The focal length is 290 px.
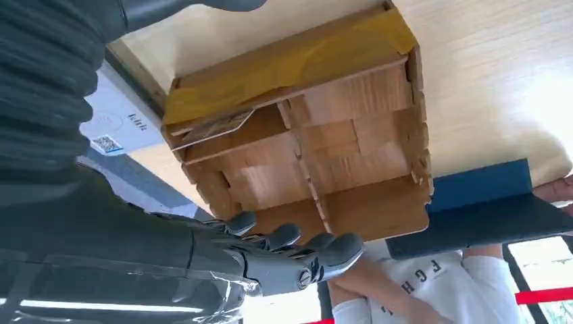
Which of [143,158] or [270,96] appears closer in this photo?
[270,96]

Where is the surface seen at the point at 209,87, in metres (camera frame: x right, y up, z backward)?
(-0.066, 0.066, -0.250)

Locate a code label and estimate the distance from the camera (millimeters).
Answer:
(106, 144), 297 millimeters

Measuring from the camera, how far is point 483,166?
463 mm

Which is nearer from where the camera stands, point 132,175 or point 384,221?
point 384,221

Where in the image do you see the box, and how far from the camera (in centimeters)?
(290, 75), 22.2 centimeters

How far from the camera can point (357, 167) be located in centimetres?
29.9

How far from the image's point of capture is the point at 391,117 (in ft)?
0.849

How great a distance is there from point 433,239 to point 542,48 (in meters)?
0.261

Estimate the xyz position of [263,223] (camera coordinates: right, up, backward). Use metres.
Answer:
(-0.027, -0.066, -0.329)

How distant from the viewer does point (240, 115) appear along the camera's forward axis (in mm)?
213

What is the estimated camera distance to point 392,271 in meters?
0.764

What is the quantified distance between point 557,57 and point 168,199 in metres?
1.982

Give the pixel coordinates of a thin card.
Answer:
[215, 127]

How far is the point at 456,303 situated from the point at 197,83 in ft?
2.475

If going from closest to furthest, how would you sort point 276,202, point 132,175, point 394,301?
point 276,202 → point 394,301 → point 132,175

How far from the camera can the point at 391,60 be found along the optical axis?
0.650 feet

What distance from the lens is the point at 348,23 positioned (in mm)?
232

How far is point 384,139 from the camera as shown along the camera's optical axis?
0.881ft

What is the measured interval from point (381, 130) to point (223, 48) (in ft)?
0.517
